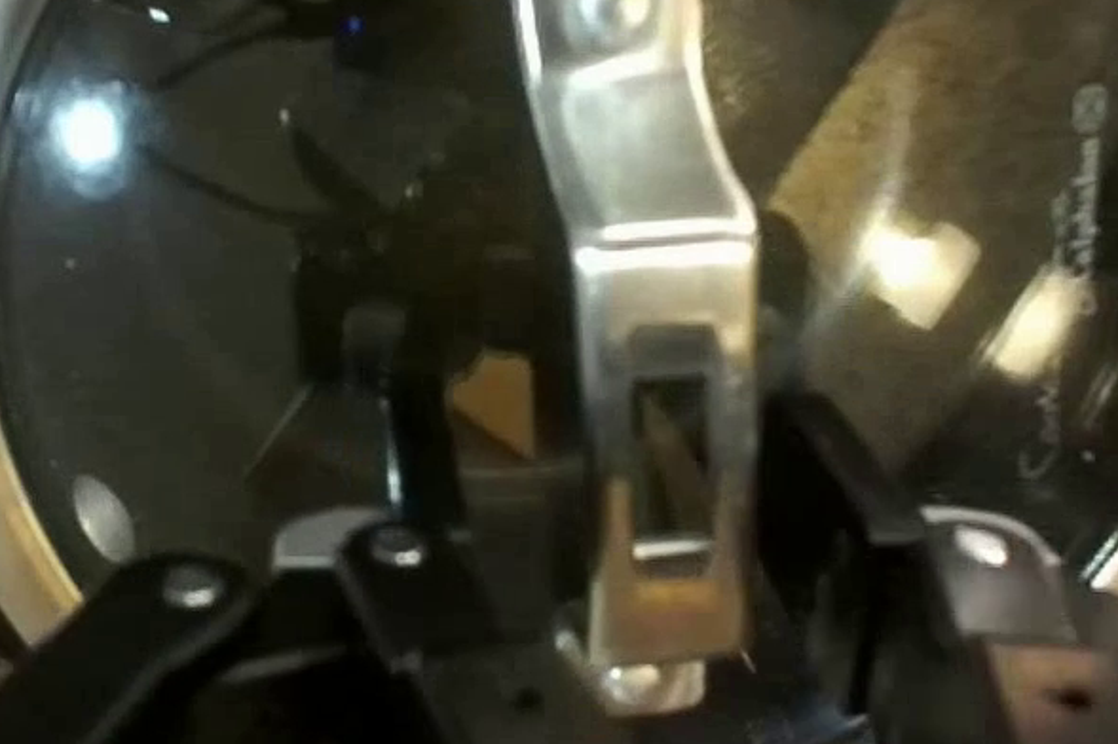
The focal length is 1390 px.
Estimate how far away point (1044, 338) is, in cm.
20.0
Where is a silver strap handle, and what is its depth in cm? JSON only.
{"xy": [638, 145], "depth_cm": 14.9}
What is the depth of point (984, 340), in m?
0.20
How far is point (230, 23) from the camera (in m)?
0.17
